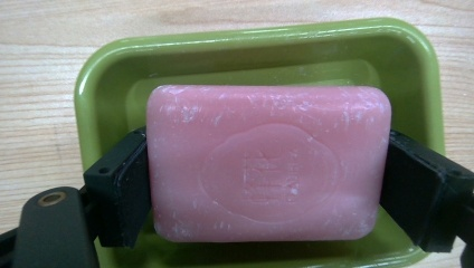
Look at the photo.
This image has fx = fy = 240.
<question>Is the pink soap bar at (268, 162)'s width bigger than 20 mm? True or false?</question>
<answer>True</answer>
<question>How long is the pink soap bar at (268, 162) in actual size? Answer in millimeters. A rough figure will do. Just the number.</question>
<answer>73</answer>
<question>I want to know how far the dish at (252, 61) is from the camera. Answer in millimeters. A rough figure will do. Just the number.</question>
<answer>96</answer>
